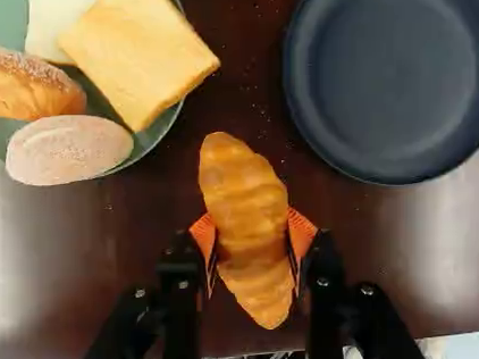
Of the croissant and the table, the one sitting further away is the table.
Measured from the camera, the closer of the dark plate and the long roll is the long roll.
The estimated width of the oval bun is 62 millimeters.
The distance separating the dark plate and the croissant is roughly 272 millimeters.
